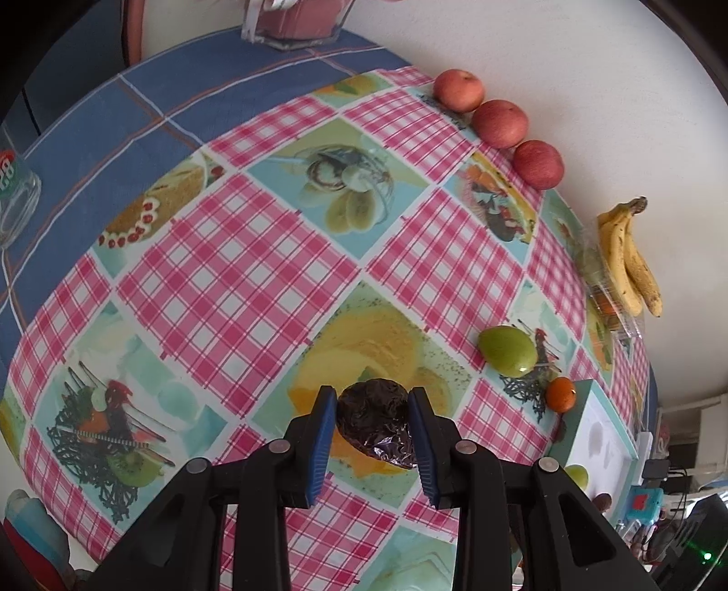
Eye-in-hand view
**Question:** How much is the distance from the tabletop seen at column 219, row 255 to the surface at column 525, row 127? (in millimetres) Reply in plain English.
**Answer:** Measured in 3D, the distance from the tabletop seen at column 219, row 255 to the surface at column 525, row 127 is 383mm.

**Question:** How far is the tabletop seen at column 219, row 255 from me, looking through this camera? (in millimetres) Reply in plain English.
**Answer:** The camera's distance to the tabletop seen at column 219, row 255 comes out to 153mm.

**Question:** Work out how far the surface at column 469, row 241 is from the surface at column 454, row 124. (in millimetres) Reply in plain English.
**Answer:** The real-world distance between the surface at column 469, row 241 and the surface at column 454, row 124 is approximately 185mm.

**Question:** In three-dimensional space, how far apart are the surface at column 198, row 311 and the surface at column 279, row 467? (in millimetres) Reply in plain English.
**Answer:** Taking depth into account, the surface at column 198, row 311 and the surface at column 279, row 467 are 116mm apart.

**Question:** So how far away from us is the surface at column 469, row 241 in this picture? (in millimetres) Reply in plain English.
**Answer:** The surface at column 469, row 241 lies at roughly 229mm from the camera.

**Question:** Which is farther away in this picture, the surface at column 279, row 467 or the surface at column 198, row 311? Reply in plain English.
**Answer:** When the surface at column 279, row 467 and the surface at column 198, row 311 are compared by camera distance, the farther is the surface at column 198, row 311.

